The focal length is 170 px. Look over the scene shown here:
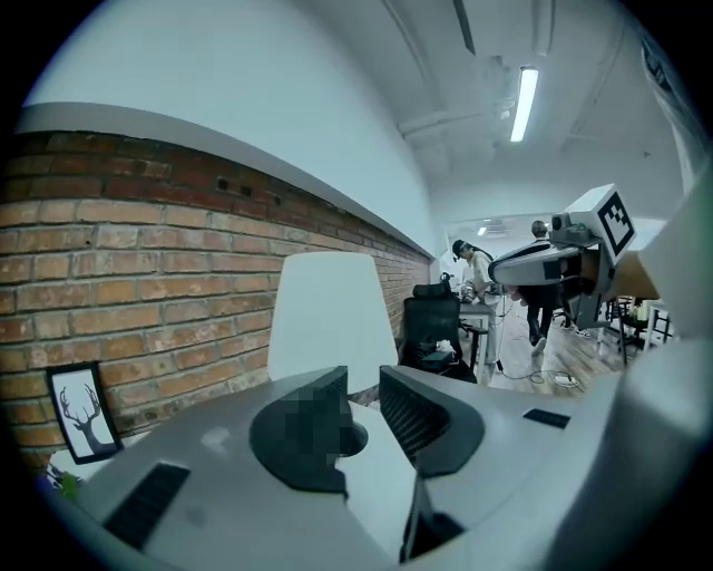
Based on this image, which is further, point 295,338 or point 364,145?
point 364,145

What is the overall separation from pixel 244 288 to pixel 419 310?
1360 mm

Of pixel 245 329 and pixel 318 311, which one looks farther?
pixel 245 329

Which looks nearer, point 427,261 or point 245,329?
point 245,329

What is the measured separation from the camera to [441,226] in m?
2.819

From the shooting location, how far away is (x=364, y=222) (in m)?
1.015

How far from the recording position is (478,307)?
1.437 meters

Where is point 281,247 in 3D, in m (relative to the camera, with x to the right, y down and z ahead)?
(-0.262, -0.131, 0.537)

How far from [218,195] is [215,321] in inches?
13.50

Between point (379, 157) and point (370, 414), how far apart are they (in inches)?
50.16

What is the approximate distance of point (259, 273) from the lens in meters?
0.468

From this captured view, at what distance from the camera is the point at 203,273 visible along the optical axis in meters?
0.334

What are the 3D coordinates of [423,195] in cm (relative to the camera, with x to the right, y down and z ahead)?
(97.8, -134.0, 224.8)

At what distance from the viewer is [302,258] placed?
22.2 centimetres

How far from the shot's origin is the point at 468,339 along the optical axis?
239.4 cm

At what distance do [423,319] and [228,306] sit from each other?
1.378 meters

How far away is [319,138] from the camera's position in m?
0.482

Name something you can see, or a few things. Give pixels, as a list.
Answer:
- lamp shade (331, 313)
